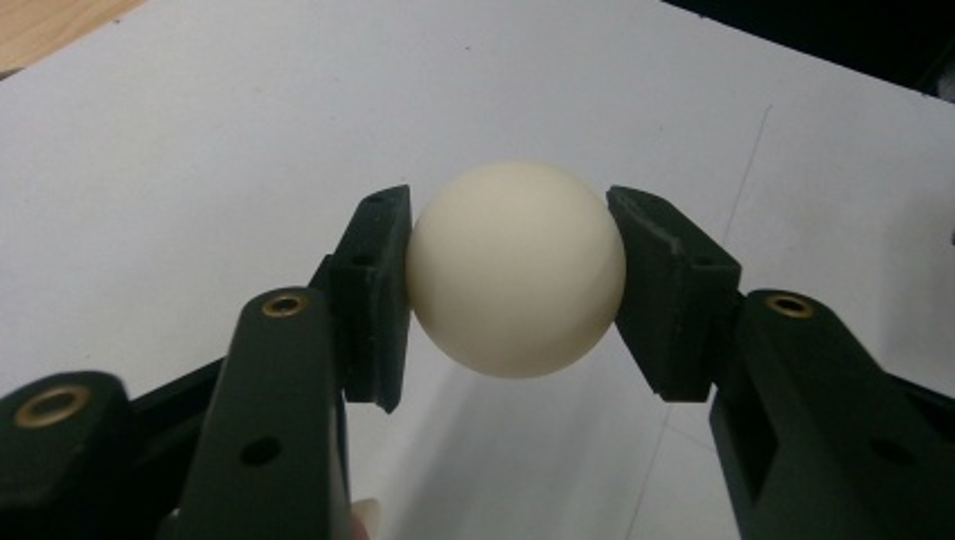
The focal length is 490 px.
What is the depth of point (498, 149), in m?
0.217
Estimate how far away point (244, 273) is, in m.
0.171
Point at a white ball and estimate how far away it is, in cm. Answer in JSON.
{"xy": [514, 248], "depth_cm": 8.4}
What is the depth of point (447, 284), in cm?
8.9
